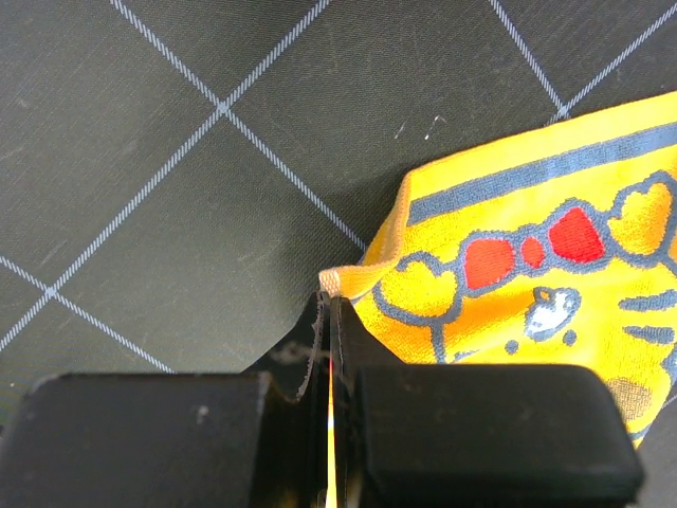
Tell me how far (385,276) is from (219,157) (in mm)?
89

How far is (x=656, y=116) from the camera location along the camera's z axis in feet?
0.63

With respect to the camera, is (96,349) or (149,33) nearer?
(149,33)

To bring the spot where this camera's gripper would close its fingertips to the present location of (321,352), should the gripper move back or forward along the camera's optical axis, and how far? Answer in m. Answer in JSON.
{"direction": "back", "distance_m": 0.056}

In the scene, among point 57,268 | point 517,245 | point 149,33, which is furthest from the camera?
point 517,245

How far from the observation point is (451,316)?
0.665 feet

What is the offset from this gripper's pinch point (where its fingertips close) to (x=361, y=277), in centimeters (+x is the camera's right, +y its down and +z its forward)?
(1.2, -1.0, 1.1)

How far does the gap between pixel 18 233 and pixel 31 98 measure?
0.175 feet

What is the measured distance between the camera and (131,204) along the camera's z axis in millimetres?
170

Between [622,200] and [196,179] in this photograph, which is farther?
[622,200]

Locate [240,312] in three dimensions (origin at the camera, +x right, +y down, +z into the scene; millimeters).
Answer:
(-46, 26, 194)

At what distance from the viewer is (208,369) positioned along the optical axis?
0.661 feet

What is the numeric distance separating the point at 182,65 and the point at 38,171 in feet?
0.23

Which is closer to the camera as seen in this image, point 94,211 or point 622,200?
point 94,211

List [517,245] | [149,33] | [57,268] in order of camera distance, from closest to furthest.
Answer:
[149,33] → [57,268] → [517,245]

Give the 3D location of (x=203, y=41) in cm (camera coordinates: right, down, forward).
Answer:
(-5.1, -8.0, 15.4)

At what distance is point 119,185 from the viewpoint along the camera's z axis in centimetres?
16.6

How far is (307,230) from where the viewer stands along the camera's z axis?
0.19 meters

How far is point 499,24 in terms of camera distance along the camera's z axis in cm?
17.0

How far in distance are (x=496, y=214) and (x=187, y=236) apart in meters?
0.14

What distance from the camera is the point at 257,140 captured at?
0.556ft

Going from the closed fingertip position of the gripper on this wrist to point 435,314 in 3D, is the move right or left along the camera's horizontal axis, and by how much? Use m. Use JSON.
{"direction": "right", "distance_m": 0.050}

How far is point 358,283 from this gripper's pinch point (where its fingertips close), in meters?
0.02

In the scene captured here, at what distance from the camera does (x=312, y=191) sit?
0.18m

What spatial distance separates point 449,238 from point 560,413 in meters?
0.17

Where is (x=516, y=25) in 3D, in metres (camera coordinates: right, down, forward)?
(0.074, -0.096, 0.171)

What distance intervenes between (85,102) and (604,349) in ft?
0.89
